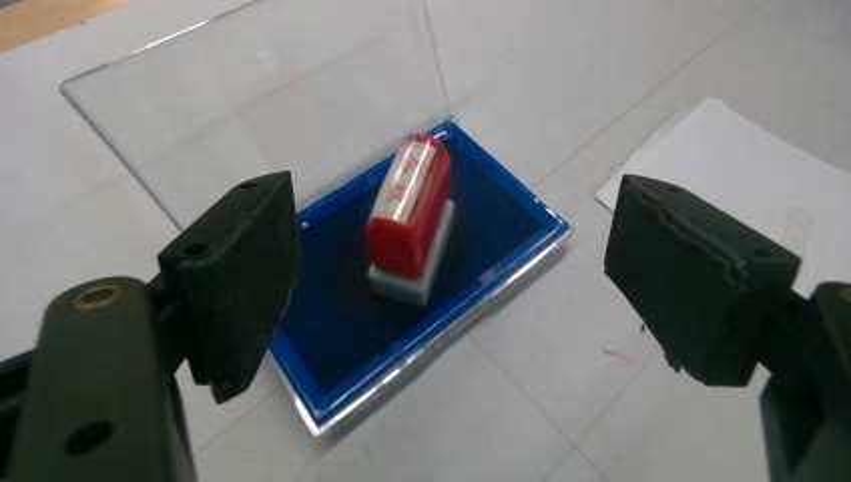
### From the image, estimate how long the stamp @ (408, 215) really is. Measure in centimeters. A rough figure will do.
6 cm.

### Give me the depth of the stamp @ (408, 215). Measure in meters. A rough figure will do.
0.15 m.

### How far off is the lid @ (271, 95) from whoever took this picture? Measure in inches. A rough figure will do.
8 in.

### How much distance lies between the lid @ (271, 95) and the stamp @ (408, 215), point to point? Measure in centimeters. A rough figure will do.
11 cm.

